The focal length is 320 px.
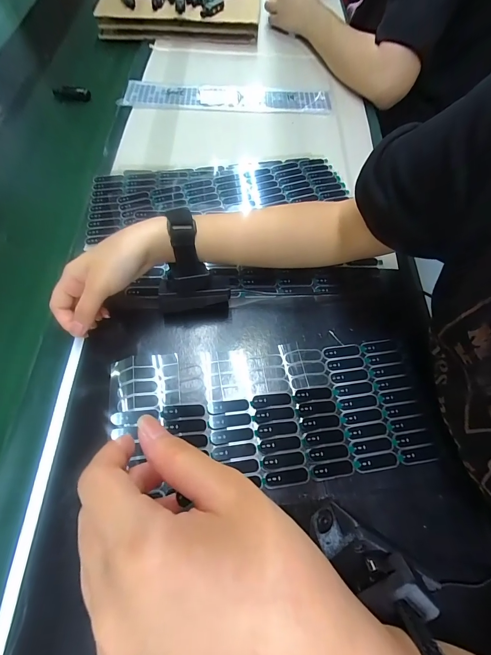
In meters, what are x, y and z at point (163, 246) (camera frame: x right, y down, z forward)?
(-0.075, -0.073, 0.296)

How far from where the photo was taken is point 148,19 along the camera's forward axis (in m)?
0.584

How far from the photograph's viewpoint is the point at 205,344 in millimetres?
327

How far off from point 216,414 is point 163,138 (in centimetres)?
48.3

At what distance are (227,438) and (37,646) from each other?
184 millimetres

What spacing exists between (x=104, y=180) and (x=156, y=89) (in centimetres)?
21.9

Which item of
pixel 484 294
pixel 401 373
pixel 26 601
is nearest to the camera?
pixel 484 294

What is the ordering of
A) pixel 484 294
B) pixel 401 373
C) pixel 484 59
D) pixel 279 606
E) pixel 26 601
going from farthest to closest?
pixel 484 59
pixel 401 373
pixel 26 601
pixel 484 294
pixel 279 606

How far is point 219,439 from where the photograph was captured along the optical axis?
0.283 m

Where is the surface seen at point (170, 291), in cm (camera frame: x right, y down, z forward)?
(-7.2, -3.4, 31.3)

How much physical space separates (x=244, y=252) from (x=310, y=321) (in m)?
0.101

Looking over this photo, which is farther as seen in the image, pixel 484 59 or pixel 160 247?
pixel 484 59

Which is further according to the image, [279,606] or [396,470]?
[396,470]

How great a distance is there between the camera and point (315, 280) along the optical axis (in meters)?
0.370

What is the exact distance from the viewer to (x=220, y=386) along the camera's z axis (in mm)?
307

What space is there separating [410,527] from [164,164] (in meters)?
0.634

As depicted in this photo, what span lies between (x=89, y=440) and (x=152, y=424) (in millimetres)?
173

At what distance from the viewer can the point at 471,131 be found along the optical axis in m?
0.202

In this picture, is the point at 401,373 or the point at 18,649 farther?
the point at 401,373

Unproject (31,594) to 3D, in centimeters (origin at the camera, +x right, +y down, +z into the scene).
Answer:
(-15.4, 19.2, 23.3)

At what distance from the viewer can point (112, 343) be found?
323 mm

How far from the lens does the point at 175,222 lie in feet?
0.960

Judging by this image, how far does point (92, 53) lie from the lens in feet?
2.007
